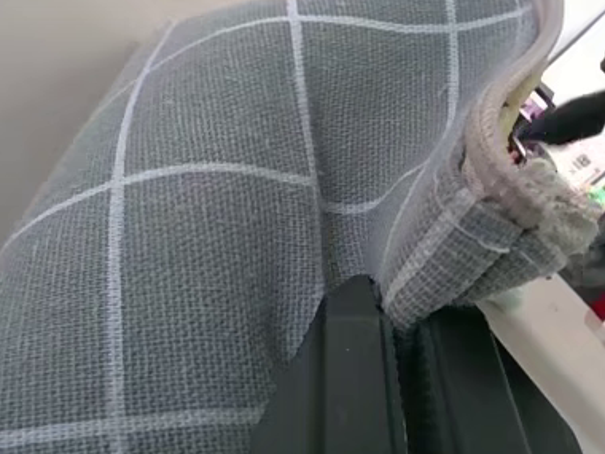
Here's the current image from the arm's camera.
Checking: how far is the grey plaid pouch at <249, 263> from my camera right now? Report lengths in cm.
10.1 cm or so.
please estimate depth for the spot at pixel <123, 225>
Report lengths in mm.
The depth is 97 mm.
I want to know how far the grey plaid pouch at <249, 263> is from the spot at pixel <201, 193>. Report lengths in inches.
Roughly 0.5 in.
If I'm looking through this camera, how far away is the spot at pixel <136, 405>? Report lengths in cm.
Around 8.5 cm.
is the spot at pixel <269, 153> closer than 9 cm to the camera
No.
